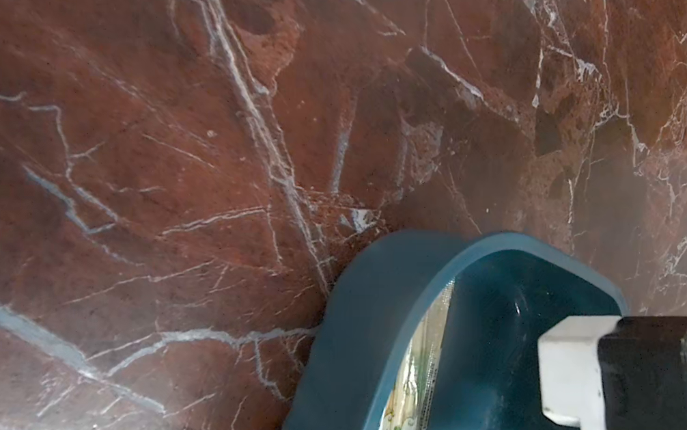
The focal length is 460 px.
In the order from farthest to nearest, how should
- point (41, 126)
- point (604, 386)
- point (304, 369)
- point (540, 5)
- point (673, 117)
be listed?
point (673, 117) → point (540, 5) → point (304, 369) → point (41, 126) → point (604, 386)

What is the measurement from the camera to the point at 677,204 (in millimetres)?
347

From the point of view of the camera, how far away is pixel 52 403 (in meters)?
0.15

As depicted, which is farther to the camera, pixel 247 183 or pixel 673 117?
pixel 673 117

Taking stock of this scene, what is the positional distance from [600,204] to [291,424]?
23.9cm

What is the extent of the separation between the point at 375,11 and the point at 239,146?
0.235 feet

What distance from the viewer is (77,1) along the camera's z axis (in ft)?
0.47

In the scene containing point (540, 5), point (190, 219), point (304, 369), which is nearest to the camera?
point (190, 219)

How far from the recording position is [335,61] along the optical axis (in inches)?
7.13

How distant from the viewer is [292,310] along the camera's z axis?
0.19m

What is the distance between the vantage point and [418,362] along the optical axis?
0.21 m

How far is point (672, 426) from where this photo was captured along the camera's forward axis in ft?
0.37

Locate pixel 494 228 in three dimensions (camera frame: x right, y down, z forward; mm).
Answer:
(83, 7, 239)

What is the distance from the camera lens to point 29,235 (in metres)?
0.15

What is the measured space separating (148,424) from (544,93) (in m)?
0.23

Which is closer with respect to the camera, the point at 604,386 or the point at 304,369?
the point at 604,386

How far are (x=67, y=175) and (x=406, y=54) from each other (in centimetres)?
12.4

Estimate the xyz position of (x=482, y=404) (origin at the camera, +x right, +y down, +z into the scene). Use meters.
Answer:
(0.082, 0.104, 0.251)

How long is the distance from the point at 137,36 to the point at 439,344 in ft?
0.55

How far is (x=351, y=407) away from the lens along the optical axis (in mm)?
145

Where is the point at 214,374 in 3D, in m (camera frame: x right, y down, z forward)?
(-0.046, 0.056, 0.177)

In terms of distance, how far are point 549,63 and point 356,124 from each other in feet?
0.41

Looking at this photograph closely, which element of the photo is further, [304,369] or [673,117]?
[673,117]
